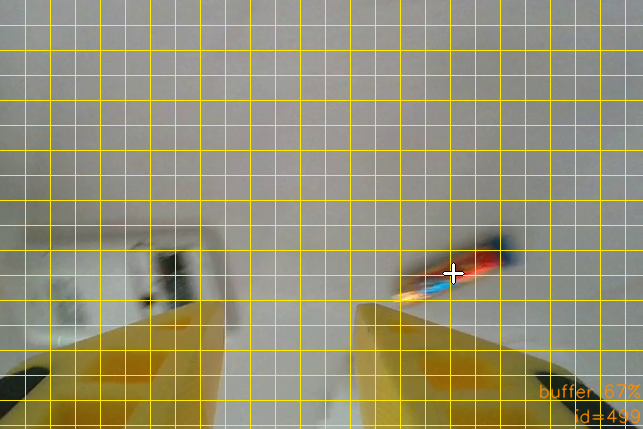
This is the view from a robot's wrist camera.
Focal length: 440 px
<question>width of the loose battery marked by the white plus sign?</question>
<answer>1.1 centimetres</answer>
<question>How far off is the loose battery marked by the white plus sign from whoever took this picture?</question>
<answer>15.3 centimetres</answer>
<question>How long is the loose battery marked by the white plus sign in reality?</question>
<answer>4.5 centimetres</answer>
